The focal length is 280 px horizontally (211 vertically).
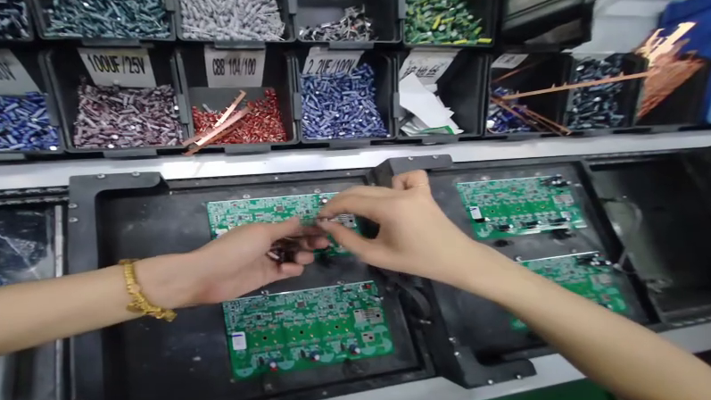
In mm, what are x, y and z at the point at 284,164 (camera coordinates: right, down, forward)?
(-80, -53, 317)

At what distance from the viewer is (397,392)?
26.2 cm

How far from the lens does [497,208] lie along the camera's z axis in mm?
418

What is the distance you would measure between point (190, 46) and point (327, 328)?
0.401 meters

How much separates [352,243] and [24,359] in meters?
0.434

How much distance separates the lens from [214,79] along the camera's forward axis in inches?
12.45

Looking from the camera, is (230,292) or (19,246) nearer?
(230,292)

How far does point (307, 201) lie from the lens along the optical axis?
1.029 feet

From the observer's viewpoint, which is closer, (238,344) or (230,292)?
(230,292)

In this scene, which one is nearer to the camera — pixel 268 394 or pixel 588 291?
pixel 268 394

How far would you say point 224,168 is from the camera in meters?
0.286

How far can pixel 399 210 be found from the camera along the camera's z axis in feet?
0.650

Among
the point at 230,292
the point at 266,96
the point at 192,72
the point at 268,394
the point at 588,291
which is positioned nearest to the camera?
the point at 230,292

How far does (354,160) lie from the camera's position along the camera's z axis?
1.175 ft

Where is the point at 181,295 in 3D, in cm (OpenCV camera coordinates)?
(-10.4, 7.8, 14.3)

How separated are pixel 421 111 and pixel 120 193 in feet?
1.267

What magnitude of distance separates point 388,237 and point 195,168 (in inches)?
8.56

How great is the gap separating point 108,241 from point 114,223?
0.023 m

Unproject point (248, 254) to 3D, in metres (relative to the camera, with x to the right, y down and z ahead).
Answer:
(-0.070, 0.048, 0.173)

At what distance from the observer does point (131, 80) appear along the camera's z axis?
0.903 ft

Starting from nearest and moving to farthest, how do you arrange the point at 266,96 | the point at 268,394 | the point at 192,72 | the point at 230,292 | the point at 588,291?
the point at 230,292 → the point at 268,394 → the point at 192,72 → the point at 266,96 → the point at 588,291

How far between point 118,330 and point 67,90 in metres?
0.324

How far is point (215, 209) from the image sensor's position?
0.268m
